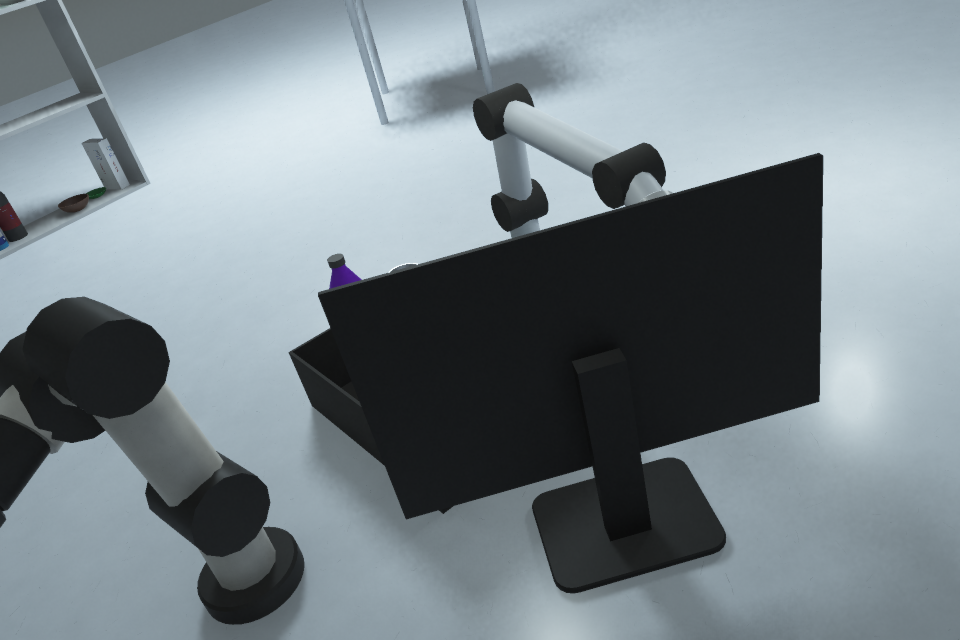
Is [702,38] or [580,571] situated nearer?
[580,571]

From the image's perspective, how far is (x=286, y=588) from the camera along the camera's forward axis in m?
1.02

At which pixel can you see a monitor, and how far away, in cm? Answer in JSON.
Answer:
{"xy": [595, 362], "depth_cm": 85.1}

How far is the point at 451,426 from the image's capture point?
88.3 centimetres

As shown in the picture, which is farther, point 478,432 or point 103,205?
point 103,205

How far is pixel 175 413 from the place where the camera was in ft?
2.92

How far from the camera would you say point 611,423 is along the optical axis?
2.900 ft

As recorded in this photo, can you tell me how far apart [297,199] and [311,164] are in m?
0.28

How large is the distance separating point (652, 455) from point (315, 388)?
1.848ft

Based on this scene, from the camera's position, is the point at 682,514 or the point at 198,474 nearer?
the point at 198,474

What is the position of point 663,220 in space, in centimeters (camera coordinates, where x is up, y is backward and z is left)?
(10.1, -79.2, -18.7)

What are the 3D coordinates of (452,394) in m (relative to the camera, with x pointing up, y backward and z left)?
(-0.082, -0.861, 0.030)

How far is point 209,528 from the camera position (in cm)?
92.8

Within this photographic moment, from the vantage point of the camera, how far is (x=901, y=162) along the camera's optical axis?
165.1cm

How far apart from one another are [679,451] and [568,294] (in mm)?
399

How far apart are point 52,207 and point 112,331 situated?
2.28 metres

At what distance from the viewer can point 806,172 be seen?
0.79m

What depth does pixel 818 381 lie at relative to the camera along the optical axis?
0.94m
